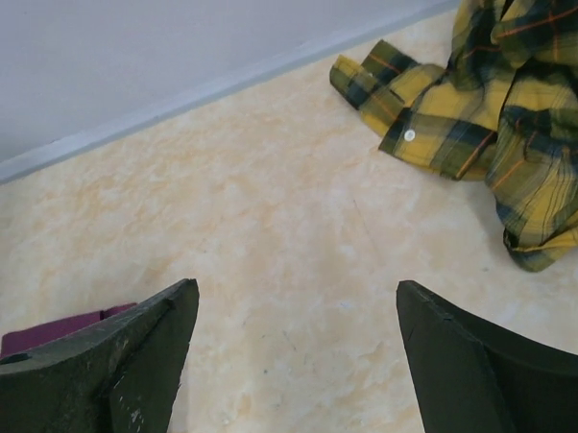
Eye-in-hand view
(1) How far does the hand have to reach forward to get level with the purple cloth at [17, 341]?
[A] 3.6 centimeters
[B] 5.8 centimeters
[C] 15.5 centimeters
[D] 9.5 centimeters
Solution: D
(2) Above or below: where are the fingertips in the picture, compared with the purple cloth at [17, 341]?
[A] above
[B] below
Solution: A
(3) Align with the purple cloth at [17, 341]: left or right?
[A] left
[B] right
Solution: A
